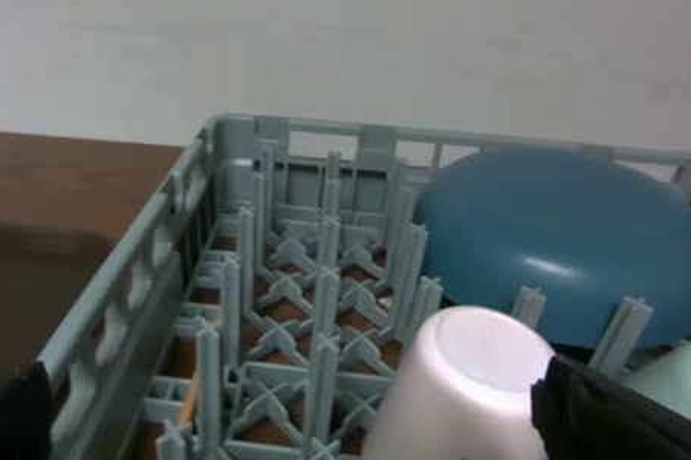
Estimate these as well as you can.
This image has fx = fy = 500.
claw tip to the grey rack near (282, 231) distance ... 35.8 centimeters
L/R of the blue bowl near (546, 220) w.r.t. gripper ... right
